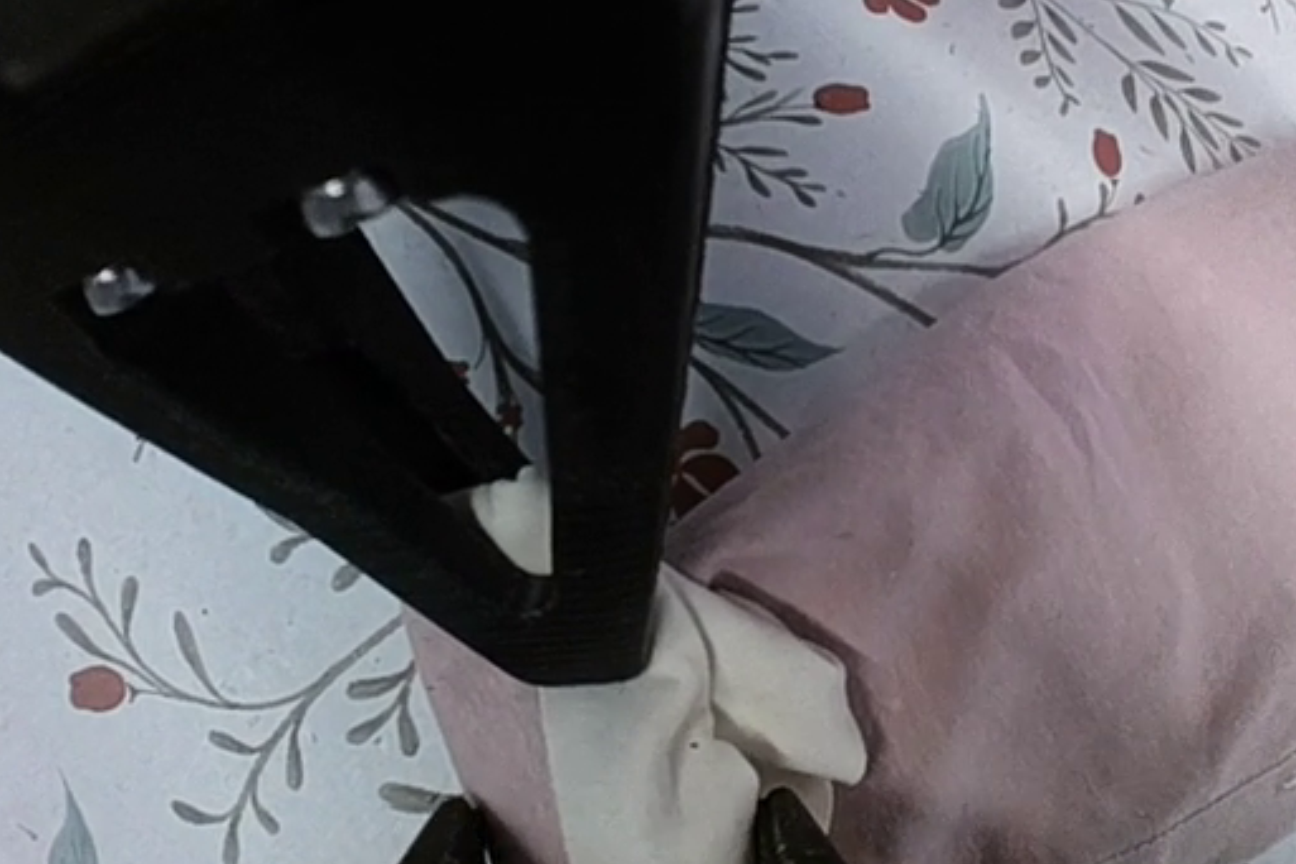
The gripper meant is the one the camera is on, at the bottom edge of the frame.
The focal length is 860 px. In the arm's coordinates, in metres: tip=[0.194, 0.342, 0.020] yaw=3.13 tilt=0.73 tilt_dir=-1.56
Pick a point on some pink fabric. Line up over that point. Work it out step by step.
Pink fabric: pixel (1090, 541)
Going straight down, the gripper lands at: (613, 831)
Offset right in the picture ≈ 0.064 m
Offset up in the picture ≈ 0.032 m
Picture right, in the arm's axes = (cos(yaw), sin(yaw)) = (cos(3.13), sin(3.13)) = (-1.000, 0.012)
Picture up, in the arm's axes = (-sin(yaw), cos(yaw)) = (-0.012, -1.000)
Move = offset right * picture right + offset up * picture up = 0.064 * (-1.000, 0.012) + 0.032 * (-0.012, -1.000) = (-0.064, -0.031) m
Target = tip + move = (0.194, 0.342) + (-0.064, -0.031) = (0.130, 0.311) m
Length of the move = sqrt((-0.064)^2 + (-0.031)^2) = 0.071 m
Lined up to begin with (within 0.02 m)? 0.071 >= 0.02, so no
